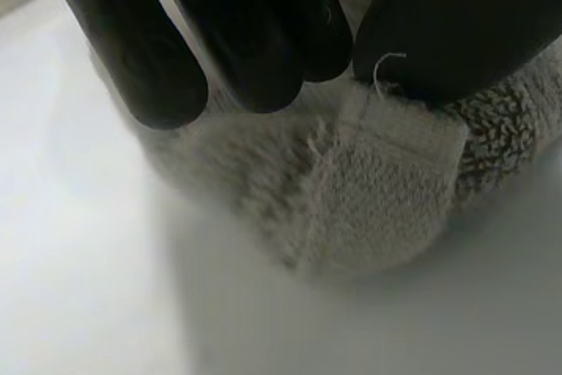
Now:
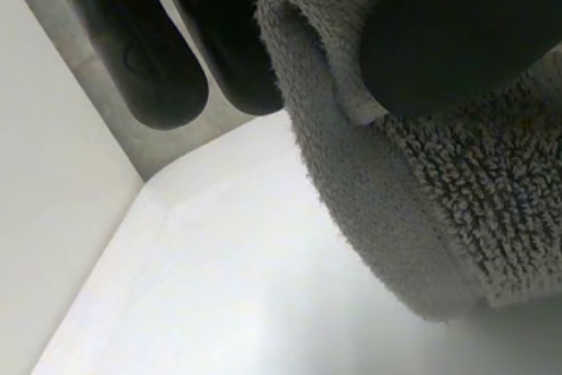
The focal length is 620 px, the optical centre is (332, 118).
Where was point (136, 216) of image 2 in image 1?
out of view
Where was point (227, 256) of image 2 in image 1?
out of view
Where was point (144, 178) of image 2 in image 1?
out of view
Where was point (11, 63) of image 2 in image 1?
out of view
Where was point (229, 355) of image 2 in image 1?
out of view
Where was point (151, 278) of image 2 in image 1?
out of view
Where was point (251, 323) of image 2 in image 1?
out of view
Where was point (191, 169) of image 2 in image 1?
out of view
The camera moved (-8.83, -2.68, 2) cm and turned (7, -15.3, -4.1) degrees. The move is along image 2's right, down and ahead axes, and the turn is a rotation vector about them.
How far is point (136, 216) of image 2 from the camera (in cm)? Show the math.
Match in image 1: out of view, so can't triangulate
Depth by eye: about 56.2 cm
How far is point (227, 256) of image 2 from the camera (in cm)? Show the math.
Match in image 1: out of view, so can't triangulate
Depth by eye: about 37.7 cm
